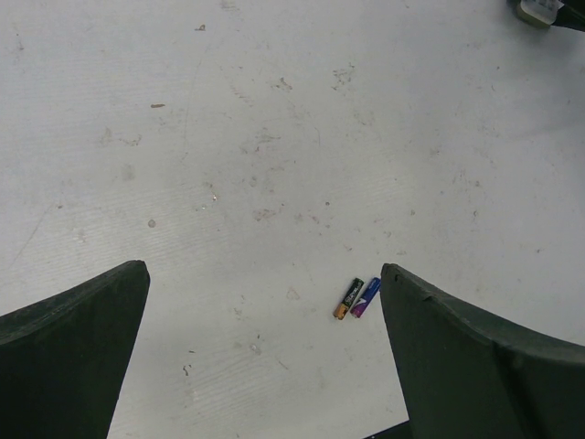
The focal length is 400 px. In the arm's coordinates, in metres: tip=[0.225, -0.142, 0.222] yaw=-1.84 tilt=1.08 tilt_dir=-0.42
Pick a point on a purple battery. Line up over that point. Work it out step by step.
Purple battery: at (360, 305)
Going straight down, the gripper lands at: (211, 282)
Gap right in the image: about 0.140 m
Gap up in the image: about -0.020 m
Image right, in the arm's axes = (cos(yaw), sin(yaw)) = (cos(-1.84), sin(-1.84)) = (-0.266, -0.964)
Image up, in the arm's axes = (-sin(yaw), cos(yaw)) = (0.964, -0.266)
Move = gap right * image right + gap up * image up = 0.140 * (-0.266, -0.964) + (-0.020) * (0.964, -0.266) = (-0.057, -0.130) m
Goal = tip + move = (0.225, -0.142) + (-0.057, -0.130) = (0.168, -0.272) m
Distance to move = sqrt((-0.057)^2 + (-0.130)^2) = 0.142 m
Lined up already (within 0.02 m)? 0.142 >= 0.02, so no
